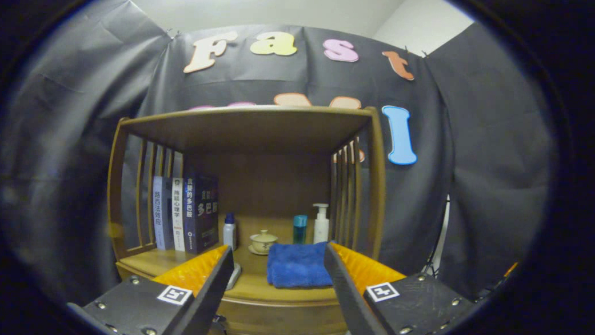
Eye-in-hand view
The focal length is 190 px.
Can you tell how far the cabinet located at (x=252, y=203) is from the camera (cm)? Roughly is fine.
Answer:
61 centimetres
The folded blue towel located at (x=300, y=264): how much farther than the countertop located at (x=252, y=290) (cm)? Roughly is fine.
Answer:
6 centimetres
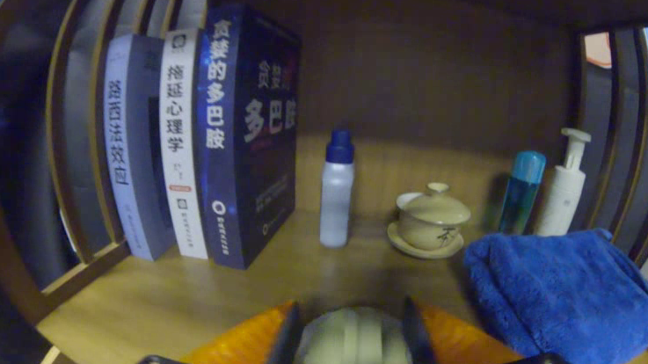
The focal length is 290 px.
Can you tell how far the lidded teacup located at (x=433, y=219) is from the camera (cm)? Roughly is fine.
Answer:
26 centimetres
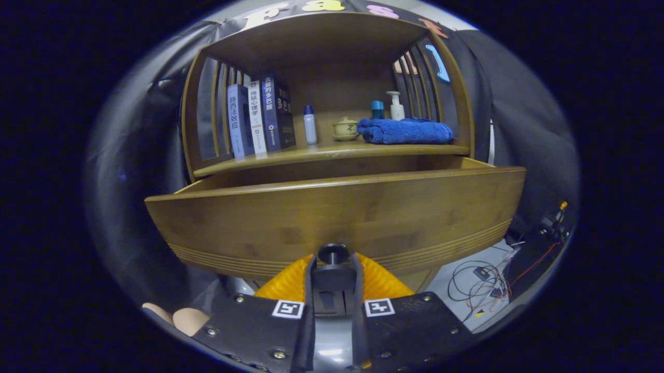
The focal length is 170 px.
Can you tell how far the folded blue towel located at (x=404, y=131) is from the camera (cm)? Roughly is fine.
Answer:
27 centimetres
